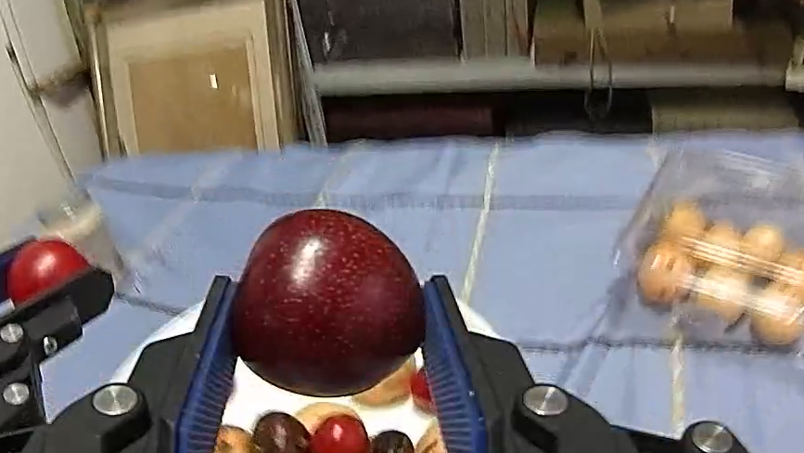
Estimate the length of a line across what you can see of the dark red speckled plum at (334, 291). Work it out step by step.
Actual size: about 3.8 cm
Edges: (314, 396), (349, 214)
Size in the image = sqrt((349 - 314)^2 + (396 - 214)^2) = 185 px
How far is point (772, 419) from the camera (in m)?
0.23
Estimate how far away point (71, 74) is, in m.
1.55
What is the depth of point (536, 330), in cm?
35.6
